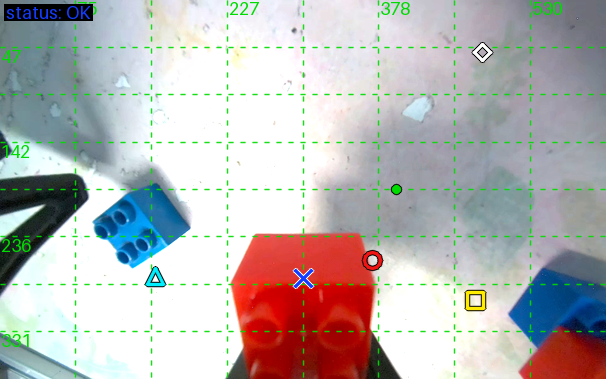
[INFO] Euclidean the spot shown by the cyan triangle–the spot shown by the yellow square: 20.1 cm.
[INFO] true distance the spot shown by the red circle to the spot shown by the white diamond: 10.1 cm.
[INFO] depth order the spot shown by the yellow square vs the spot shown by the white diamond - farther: The spot shown by the yellow square.
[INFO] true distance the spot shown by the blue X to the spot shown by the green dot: 7.3 cm.
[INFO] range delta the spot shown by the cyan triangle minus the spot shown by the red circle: 2.7 cm.
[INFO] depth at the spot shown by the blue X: 5.5 cm.
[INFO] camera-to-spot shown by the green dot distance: 10.7 cm.
